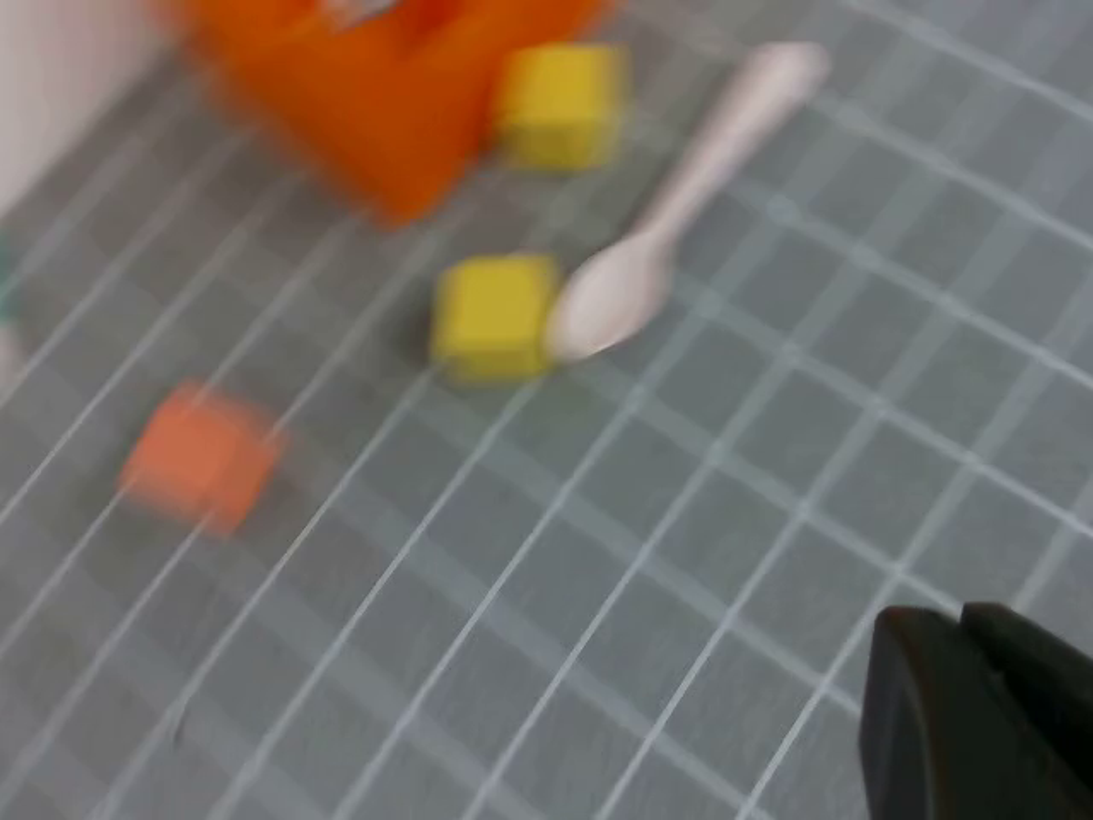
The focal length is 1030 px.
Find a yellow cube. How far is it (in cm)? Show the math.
Pixel: (496, 299)
Edge pixels: (495, 257), (495, 380)
Span in pixels = 380 - 257 = 123 px
Actual span ≈ 5.2 cm
Distance = focal length * actual span / span in pixels = 1030 * 5.2 / 123 = 43.5 cm
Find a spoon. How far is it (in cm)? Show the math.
Pixel: (617, 291)
Edge pixels: (562, 359), (814, 44)
Span in pixels = sqrt((814 - 562)^2 + (359 - 44)^2) = 403 px
Actual span ≈ 17.6 cm
Distance = focal length * actual span / span in pixels = 1030 * 17.6 / 403 = 45.0 cm
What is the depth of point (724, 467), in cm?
40.7
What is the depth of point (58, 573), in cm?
45.3
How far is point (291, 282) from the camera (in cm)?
47.3
